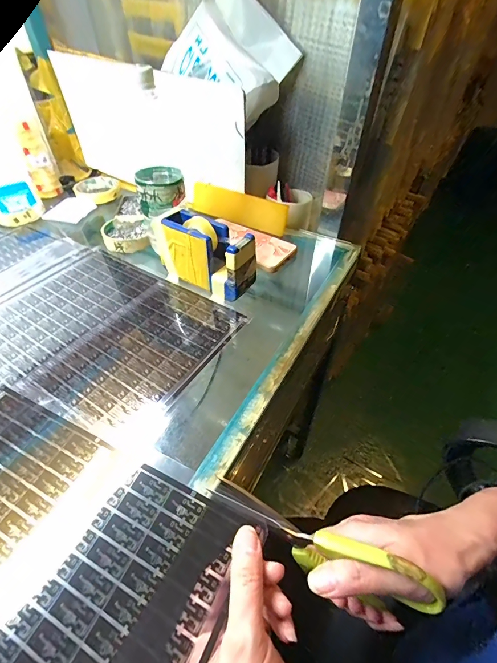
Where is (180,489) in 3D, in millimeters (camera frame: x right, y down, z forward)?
(-52, 123, 253)

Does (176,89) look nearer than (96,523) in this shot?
No

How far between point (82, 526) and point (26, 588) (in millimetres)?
44

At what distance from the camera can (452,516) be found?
0.808 ft

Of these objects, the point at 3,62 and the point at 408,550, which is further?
the point at 3,62

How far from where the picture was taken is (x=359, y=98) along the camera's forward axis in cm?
42.2

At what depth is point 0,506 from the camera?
0.836 feet

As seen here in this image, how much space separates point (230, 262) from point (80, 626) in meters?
0.333

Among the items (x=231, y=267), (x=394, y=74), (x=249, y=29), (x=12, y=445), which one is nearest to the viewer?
(x=12, y=445)

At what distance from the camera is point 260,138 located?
1.965ft

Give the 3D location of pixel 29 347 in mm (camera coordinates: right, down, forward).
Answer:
(-250, 19, 372)

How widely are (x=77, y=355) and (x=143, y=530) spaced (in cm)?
20.8

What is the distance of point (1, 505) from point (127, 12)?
2.915 ft

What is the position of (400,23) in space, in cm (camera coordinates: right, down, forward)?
(18.6, -37.6, 39.9)

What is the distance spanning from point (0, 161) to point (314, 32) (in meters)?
0.605

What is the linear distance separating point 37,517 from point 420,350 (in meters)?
1.474

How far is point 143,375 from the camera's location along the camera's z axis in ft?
1.134

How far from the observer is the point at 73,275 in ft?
1.542

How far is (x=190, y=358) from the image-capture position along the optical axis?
1.184ft

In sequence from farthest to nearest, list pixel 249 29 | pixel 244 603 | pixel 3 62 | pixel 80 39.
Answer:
1. pixel 80 39
2. pixel 3 62
3. pixel 249 29
4. pixel 244 603

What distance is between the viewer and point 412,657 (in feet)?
0.897

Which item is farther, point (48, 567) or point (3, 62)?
point (3, 62)

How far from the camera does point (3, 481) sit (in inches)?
10.55
